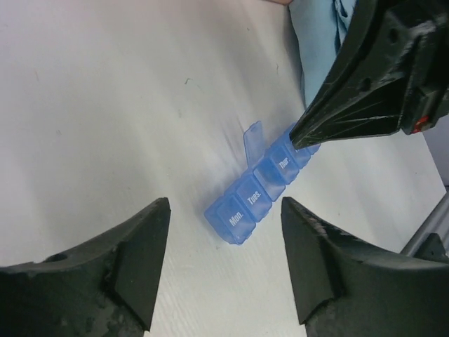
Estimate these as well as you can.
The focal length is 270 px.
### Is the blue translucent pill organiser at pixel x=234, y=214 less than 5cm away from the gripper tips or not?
nope

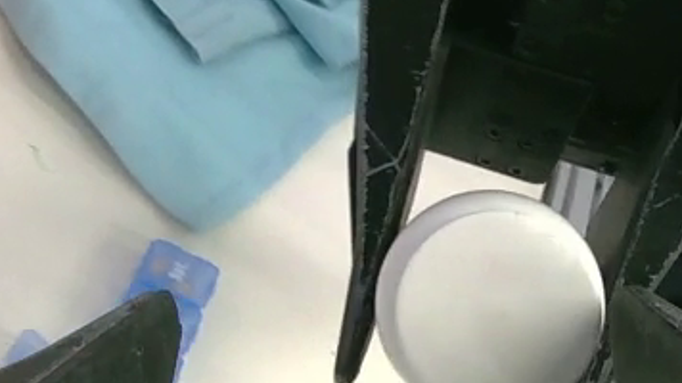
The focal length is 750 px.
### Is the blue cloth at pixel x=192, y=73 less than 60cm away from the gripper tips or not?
yep

